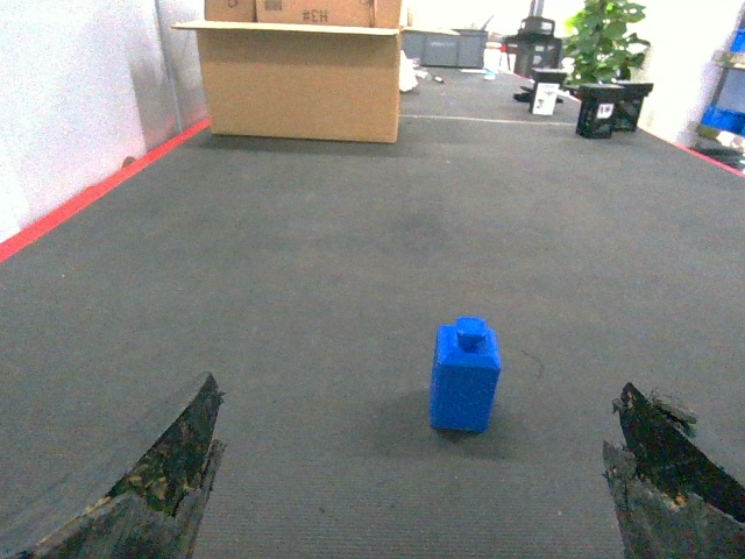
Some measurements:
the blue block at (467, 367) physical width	47 mm
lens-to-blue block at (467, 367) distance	333 mm
